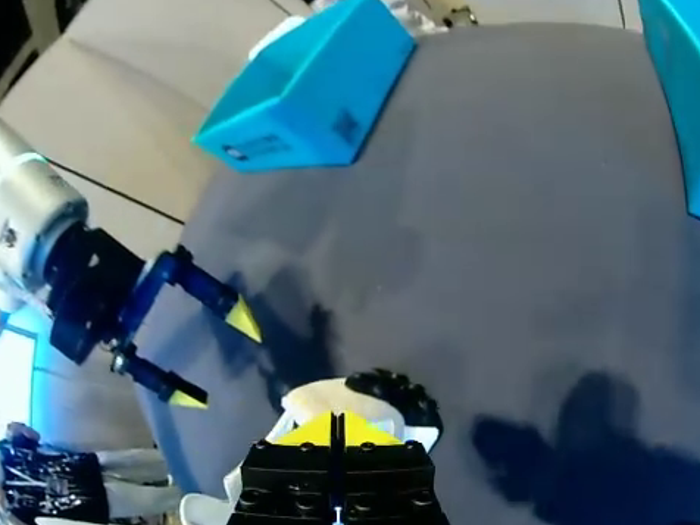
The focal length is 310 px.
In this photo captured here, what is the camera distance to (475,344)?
0.759 ft

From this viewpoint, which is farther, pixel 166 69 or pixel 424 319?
pixel 166 69

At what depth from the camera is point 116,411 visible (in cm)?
140.2

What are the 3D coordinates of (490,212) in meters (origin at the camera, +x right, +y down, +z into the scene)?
(0.131, -0.049, 0.267)

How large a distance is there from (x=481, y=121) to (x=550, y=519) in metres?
0.394

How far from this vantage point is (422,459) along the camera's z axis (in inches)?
3.01

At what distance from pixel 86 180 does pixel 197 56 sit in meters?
0.914

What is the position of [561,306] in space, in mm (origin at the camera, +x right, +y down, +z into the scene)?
(165, 29, 199)

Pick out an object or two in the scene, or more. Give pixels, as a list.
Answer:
- shoe (396, 397)

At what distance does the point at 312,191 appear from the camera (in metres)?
0.450

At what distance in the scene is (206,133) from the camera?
503mm

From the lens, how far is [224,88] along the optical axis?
152.6 centimetres

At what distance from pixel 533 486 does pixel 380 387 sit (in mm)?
147

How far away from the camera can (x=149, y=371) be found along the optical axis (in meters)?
0.221

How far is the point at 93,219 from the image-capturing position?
110.2 centimetres

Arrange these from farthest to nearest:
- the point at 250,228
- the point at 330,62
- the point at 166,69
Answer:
the point at 166,69 > the point at 250,228 > the point at 330,62

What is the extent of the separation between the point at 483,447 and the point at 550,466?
59 mm

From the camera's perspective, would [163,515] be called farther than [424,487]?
Yes
